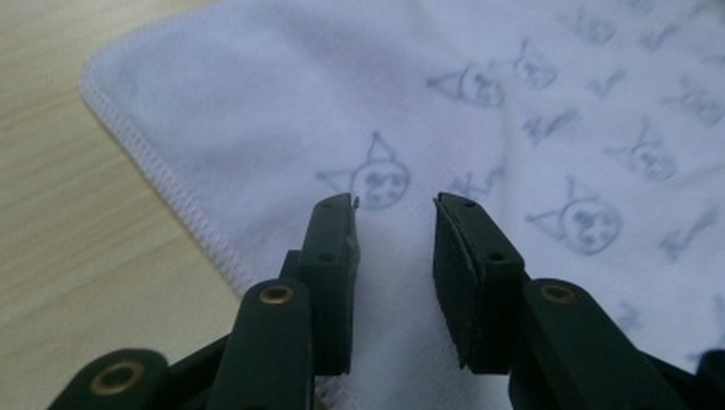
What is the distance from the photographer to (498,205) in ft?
0.44

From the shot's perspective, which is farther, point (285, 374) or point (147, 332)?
point (147, 332)

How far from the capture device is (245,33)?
157 millimetres

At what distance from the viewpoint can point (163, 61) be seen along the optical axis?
0.446ft

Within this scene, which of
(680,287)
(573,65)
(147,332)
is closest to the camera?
(147,332)

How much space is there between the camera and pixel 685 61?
207 millimetres

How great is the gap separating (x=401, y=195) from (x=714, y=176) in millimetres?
142

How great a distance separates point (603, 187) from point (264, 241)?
0.13 m

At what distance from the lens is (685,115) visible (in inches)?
7.39

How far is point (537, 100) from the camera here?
0.571 feet

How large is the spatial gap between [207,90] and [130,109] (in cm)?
2.3

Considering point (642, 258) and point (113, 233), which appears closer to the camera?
point (113, 233)

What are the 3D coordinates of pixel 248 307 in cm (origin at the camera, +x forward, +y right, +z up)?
(6.6, -1.8, -1.6)

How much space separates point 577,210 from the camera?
0.14 meters

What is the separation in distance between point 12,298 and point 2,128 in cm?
5.6

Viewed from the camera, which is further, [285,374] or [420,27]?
[420,27]

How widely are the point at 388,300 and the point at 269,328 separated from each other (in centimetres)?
4.2

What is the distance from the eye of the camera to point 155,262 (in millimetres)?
111

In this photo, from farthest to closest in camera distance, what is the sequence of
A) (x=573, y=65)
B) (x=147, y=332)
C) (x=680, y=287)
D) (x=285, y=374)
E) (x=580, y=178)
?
(x=573, y=65) > (x=580, y=178) > (x=680, y=287) > (x=147, y=332) > (x=285, y=374)

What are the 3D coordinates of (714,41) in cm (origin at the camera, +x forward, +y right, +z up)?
(22.0, 18.6, 8.7)

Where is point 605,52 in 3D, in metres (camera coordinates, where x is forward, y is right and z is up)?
(0.199, 0.117, 0.073)

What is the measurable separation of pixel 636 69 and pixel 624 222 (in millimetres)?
96

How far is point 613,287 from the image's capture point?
0.407ft
